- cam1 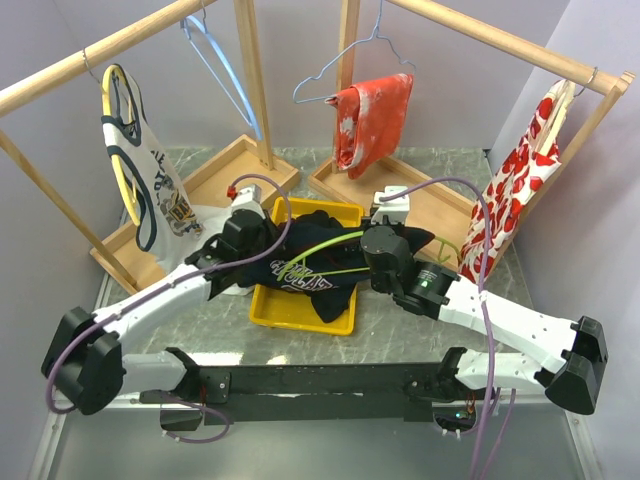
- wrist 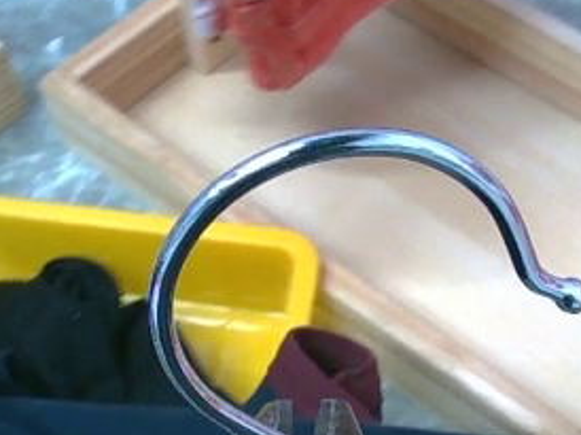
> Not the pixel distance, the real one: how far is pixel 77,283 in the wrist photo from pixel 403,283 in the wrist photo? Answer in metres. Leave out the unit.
0.173
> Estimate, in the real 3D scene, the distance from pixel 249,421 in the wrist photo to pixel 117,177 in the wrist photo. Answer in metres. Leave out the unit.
0.397
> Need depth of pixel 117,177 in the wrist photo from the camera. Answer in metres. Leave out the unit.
0.500
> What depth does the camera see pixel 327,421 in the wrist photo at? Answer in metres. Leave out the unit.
0.127
